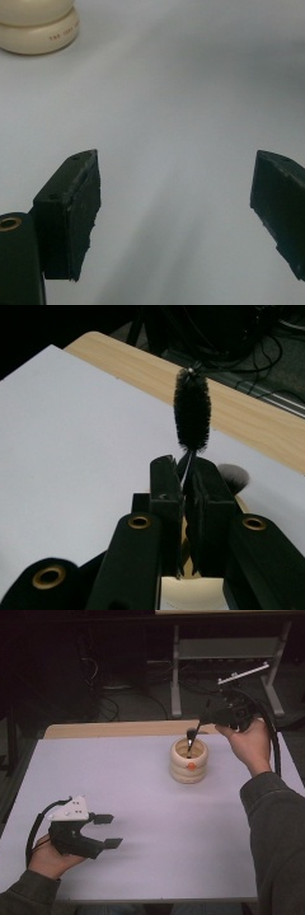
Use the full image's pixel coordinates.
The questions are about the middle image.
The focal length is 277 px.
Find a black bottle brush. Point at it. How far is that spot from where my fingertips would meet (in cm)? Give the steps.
Where the fingertips would meet: at (174, 473), depth ≈ 11.2 cm
Black bottle brush: at (192, 416), depth ≈ 9.3 cm
Ahead = object depth - fingertip depth = 9.3 - 11.2 = -1.9 cm
Right of the fingertips ≈ 0.5 cm
Down from the fingertips ≈ -2.0 cm
Total distance = √(ahead² + right² + down²) = √((-1.9)² + 0.5² + (-2.0)²) = 2.8 cm
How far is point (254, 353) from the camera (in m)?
1.400
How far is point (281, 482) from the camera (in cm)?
31.9
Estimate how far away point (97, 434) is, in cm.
41.2
